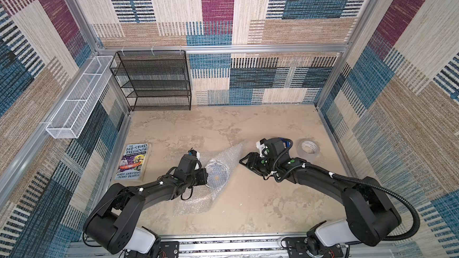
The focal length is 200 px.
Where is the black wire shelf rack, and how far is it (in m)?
(149, 80), 1.121 m
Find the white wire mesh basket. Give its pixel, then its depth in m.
(72, 116), 0.729 m
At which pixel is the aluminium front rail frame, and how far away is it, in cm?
(230, 257), 74.5 cm
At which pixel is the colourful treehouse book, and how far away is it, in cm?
(134, 156), 99.2 cm
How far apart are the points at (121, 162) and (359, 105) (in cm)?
115.9
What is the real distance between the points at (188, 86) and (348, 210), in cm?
90.8
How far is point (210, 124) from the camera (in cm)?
114.3
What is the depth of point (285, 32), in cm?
92.2
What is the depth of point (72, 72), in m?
0.80
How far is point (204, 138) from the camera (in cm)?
108.4
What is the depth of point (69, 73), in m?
0.79
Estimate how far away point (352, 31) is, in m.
0.91
